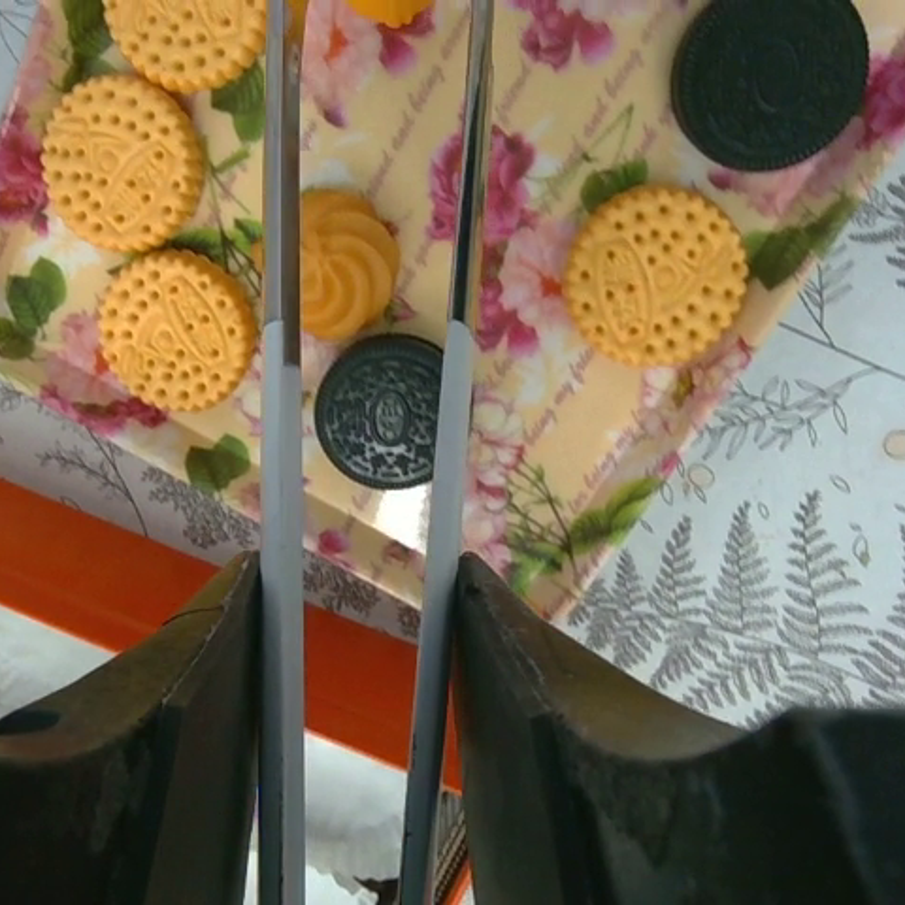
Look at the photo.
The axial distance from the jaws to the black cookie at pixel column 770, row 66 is 121 mm.
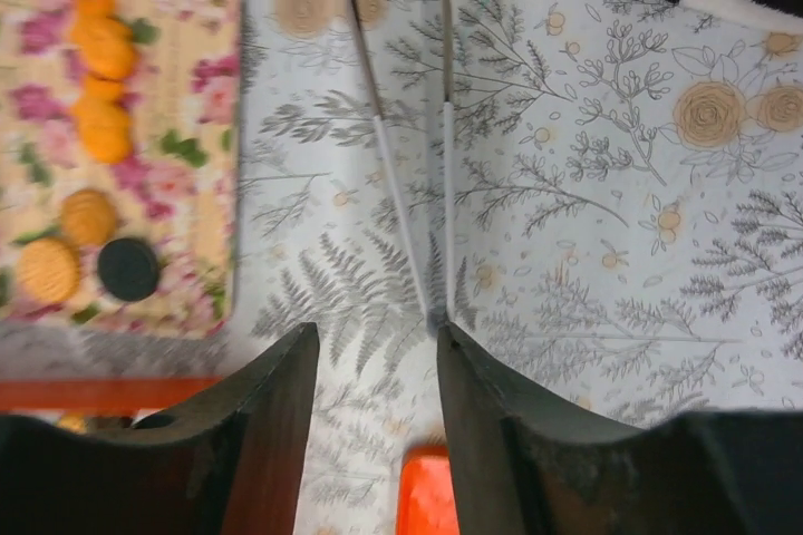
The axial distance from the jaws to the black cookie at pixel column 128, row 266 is 136 mm.
